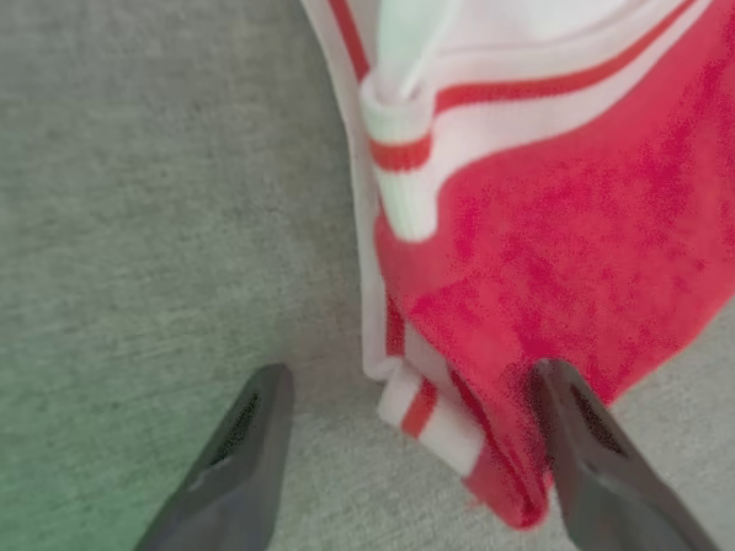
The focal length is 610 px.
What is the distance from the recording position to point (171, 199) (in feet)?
0.395

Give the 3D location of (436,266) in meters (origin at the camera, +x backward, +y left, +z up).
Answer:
(-0.117, -0.014, 0.002)

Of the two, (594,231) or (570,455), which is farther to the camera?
(594,231)

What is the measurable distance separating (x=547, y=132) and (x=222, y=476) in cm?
9.1

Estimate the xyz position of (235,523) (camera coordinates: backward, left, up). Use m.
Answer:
(-0.077, 0.016, -0.031)

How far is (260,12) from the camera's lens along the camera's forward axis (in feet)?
0.417

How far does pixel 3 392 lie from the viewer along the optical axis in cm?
11.0

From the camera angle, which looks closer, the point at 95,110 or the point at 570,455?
the point at 570,455

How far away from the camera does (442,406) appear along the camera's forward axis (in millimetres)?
123

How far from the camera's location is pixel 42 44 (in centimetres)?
11.3

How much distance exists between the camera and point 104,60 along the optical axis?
0.383 ft

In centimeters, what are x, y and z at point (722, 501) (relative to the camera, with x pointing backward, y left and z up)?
(-18.6, -11.6, -7.4)

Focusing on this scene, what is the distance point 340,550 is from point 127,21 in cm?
11.7

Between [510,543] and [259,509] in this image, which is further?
[510,543]

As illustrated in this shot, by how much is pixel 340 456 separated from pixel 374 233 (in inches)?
1.96

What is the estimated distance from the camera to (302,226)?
0.130m

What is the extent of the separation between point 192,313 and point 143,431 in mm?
24

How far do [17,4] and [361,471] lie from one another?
11.3 cm

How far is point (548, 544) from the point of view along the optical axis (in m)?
0.161

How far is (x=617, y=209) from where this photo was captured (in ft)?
0.436
